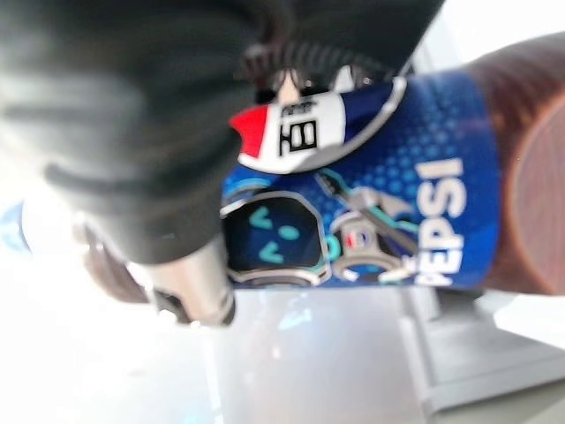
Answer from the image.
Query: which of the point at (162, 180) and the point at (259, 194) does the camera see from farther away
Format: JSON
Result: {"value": "point at (259, 194)"}
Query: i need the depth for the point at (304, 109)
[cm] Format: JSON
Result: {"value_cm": 8.4}
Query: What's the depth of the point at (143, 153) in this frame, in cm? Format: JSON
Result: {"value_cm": 5.1}
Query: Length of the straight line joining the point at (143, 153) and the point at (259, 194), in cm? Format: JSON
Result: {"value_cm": 3.8}
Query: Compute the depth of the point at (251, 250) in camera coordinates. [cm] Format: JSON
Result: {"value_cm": 8.7}
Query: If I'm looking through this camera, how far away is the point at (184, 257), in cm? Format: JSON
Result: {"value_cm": 7.2}
